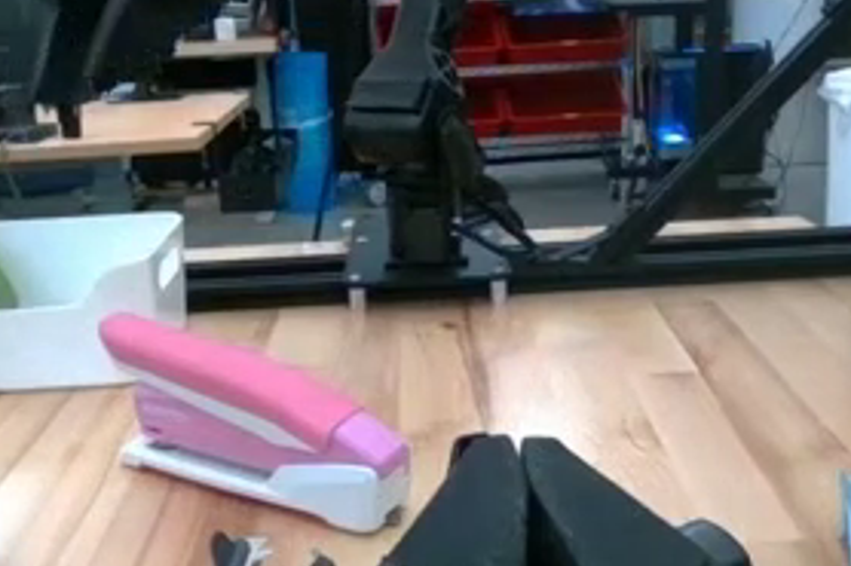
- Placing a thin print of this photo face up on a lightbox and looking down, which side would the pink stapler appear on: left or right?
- left
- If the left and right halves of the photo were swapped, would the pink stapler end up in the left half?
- no
